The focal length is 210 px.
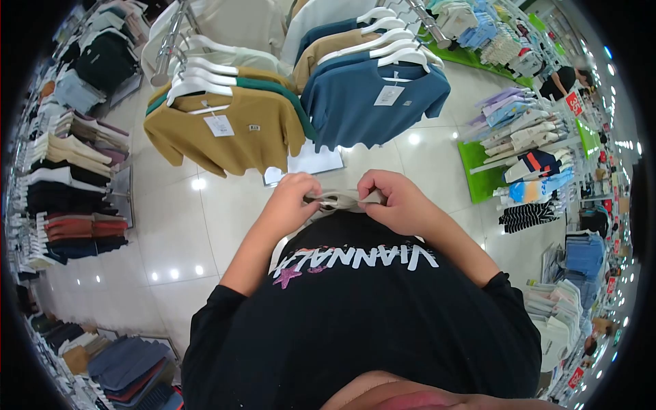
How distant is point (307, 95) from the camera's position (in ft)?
1.80

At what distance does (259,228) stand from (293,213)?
0.212ft

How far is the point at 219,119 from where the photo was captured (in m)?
0.49

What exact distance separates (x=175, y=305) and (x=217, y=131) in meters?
1.68

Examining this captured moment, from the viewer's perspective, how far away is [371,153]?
5.429ft

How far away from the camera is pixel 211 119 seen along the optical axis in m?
0.49

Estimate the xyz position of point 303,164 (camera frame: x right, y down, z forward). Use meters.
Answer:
(-0.163, -0.345, 1.522)

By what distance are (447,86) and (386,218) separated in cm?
58.9

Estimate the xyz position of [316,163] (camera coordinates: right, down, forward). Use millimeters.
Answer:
(-62, -356, 1539)

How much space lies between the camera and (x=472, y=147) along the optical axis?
1.55 metres

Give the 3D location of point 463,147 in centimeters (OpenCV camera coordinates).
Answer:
(132.6, -60.7, 163.3)

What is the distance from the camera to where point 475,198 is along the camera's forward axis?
172.6cm

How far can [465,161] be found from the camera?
174.5 centimetres

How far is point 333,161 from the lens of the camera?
156.4 cm

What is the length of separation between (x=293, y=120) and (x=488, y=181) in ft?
7.02

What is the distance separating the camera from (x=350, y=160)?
1.64 metres

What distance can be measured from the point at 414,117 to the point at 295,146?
20.10 inches
